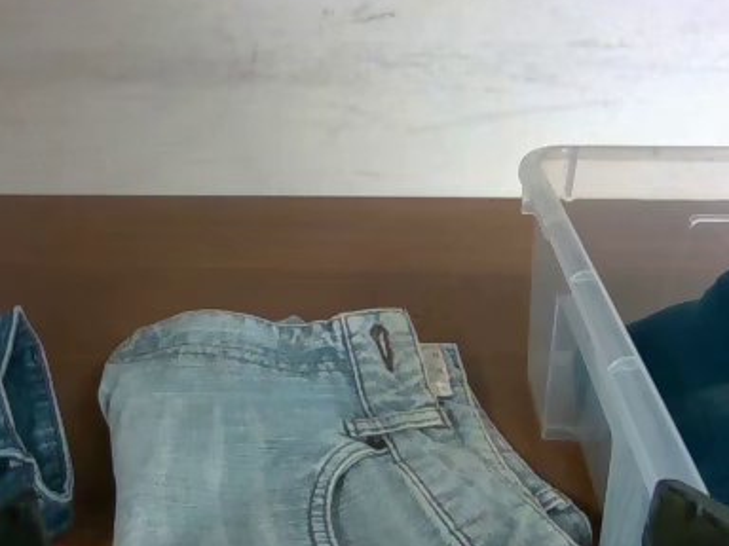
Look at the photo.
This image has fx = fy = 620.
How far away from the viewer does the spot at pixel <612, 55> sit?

Looks like 0.56 metres.

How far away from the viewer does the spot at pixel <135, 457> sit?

Looks like 0.26 metres.

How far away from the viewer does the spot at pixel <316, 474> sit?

Looks like 0.27 metres.

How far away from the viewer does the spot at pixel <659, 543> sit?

Looks like 0.09 metres.

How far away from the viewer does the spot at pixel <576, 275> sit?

Looks like 0.24 metres.

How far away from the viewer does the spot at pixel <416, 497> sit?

Looks like 0.26 metres.

